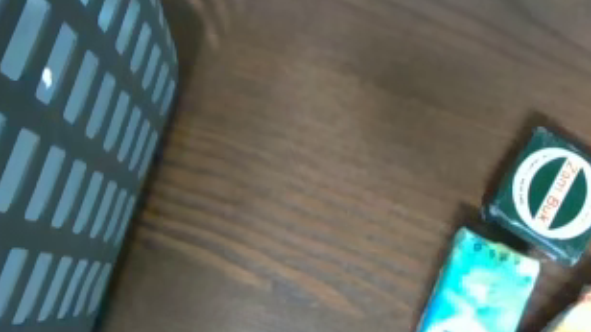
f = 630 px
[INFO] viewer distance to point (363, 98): 40.5 centimeters
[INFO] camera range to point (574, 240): 34.9 centimeters
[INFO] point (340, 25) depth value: 41.8 centimeters
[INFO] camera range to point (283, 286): 38.2 centimeters
